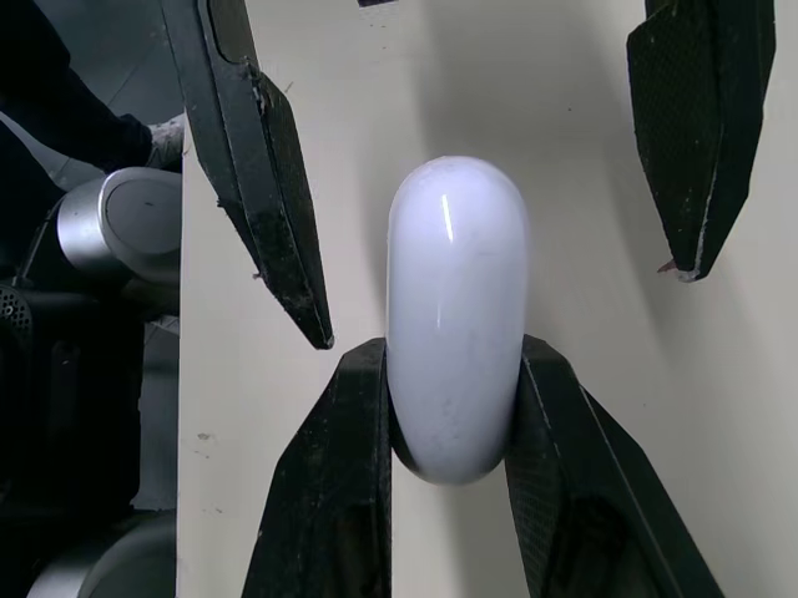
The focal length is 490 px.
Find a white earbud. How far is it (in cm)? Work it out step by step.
Location: (458, 236)
Edges: (452, 483), (461, 158)
Size in the image = sqrt((461 - 452)^2 + (483 - 158)^2) = 325 px
Physical size ≈ 4.9 cm
Distance from the camera = focal length * physical size / size in the image = 490 * 4.9 / 325 = 7.4 cm
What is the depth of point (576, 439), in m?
0.063
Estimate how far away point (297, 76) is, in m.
0.193
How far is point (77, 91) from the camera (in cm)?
84.4
